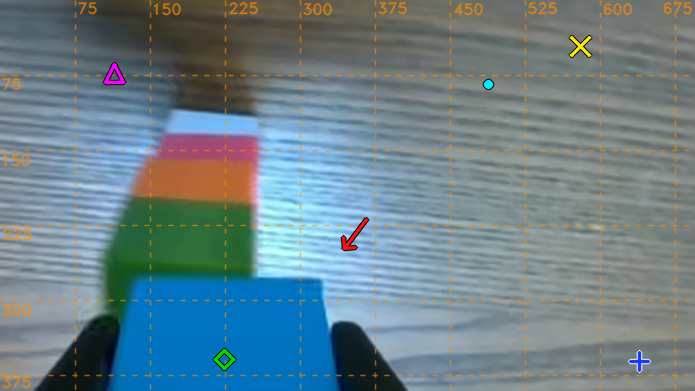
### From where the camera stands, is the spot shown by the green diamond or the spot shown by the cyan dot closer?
spot shown by the green diamond

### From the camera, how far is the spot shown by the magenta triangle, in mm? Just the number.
204

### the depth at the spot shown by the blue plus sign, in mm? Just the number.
261

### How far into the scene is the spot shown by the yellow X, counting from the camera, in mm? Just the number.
220

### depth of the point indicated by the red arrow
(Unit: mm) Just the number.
233

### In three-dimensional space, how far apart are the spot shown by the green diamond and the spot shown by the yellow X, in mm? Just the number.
171

